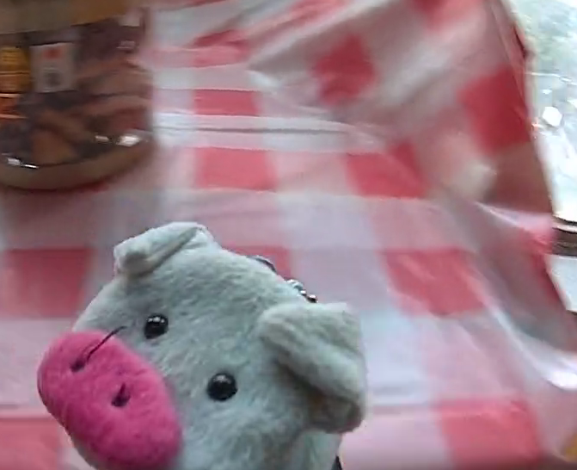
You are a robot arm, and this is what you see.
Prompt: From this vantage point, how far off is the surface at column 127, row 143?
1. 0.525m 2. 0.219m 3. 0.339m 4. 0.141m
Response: 3

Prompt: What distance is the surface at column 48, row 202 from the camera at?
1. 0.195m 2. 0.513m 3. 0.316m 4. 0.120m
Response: 3

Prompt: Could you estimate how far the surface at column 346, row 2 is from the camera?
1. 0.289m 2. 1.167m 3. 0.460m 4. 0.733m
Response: 3

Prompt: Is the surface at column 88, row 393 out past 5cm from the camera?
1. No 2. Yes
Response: 2

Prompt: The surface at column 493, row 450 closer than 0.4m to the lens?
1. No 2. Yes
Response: 2

